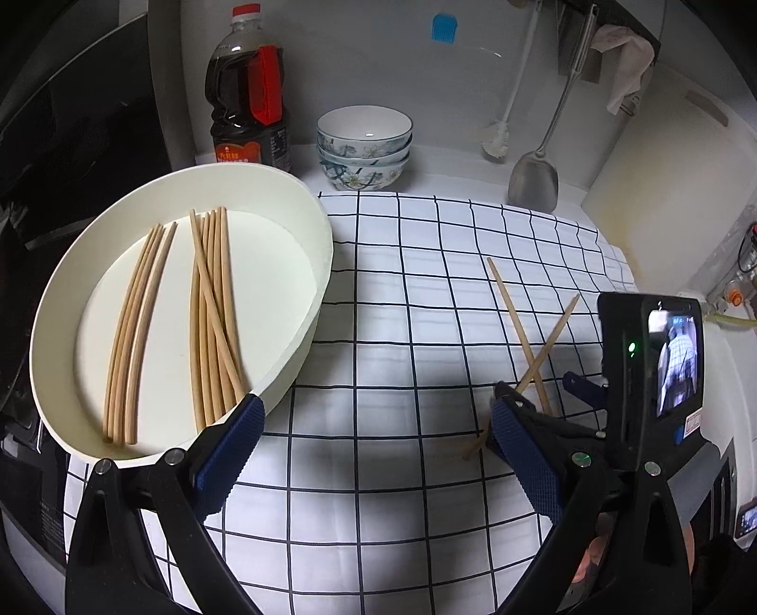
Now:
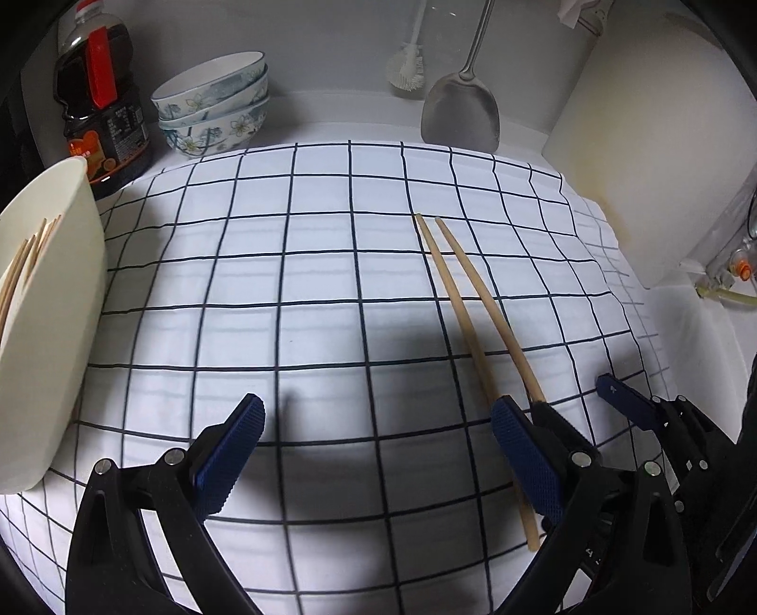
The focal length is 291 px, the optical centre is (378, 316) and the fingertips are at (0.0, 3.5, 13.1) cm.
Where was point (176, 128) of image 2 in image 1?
[347, 165]
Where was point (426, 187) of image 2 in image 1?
[517, 240]
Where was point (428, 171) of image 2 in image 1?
[518, 228]
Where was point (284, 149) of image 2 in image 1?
[425, 199]
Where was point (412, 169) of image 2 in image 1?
[509, 226]
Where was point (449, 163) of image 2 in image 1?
[529, 223]
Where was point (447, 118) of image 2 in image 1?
[528, 187]
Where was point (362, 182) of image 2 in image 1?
[481, 234]
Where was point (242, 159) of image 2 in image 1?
[399, 202]
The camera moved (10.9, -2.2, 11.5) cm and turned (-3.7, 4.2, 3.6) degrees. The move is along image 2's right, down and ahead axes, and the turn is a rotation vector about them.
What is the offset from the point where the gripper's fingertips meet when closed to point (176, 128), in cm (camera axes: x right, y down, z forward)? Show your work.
In image 1: (347, 165)
Lens distortion: too large to triangulate
Depth ≈ 16.6 cm
Right of the camera ≈ -17.6 cm
Down from the camera ≈ -16.4 cm
Offset = (right, down, depth) − fingertips = (-17.6, -16.4, 16.6) − (0.0, 3.5, 13.1) = (-17.6, -19.9, 3.5) cm
If I closed now, would that point be between the fingertips? no
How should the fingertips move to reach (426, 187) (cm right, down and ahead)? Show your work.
In image 1: (517, 240)
Lens distortion: too large to triangulate
Depth ≈ 22.9 cm
Right of the camera ≈ 4.1 cm
Down from the camera ≈ -11.0 cm
Offset = (right, down, depth) − fingertips = (4.1, -11.0, 22.9) − (0.0, 3.5, 13.1) = (4.1, -14.5, 9.8) cm
If I closed now, would that point be between the fingertips? no
